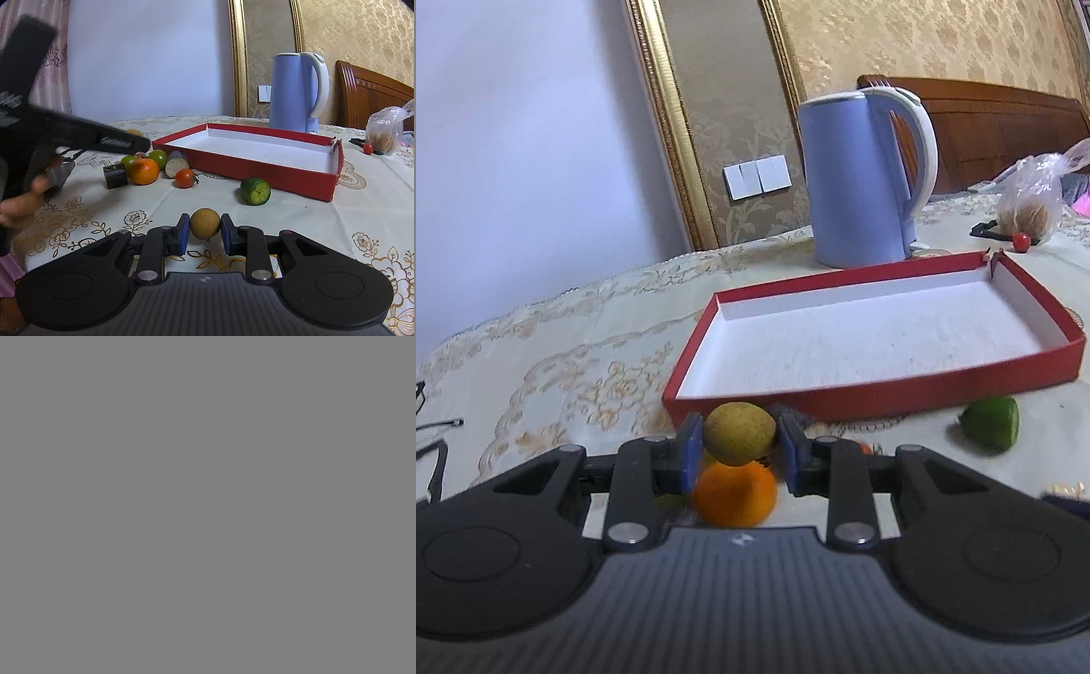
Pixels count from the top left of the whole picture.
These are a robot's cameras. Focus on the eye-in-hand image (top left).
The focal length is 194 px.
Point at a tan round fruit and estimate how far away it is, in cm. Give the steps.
Pixel: (205, 223)
Endpoints: (203, 240), (206, 207)
Size in pixels = √((206 − 203)² + (240 − 207)²) = 33 px
Physical size ≈ 2.3 cm
Depth = focal length × physical size ÷ size in pixels = 194 × 2.3 ÷ 33 = 13.5 cm
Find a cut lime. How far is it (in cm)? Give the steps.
Pixel: (255, 191)
Endpoints: (253, 177), (257, 205)
Size in pixels = √((257 − 253)² + (205 − 177)²) = 28 px
Physical size ≈ 3.2 cm
Depth = focal length × physical size ÷ size in pixels = 194 × 3.2 ÷ 28 = 22.2 cm
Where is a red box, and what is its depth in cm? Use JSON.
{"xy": [258, 168], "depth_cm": 23.7}
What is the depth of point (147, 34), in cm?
95.5
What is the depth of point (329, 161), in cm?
30.3
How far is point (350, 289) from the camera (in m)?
0.039
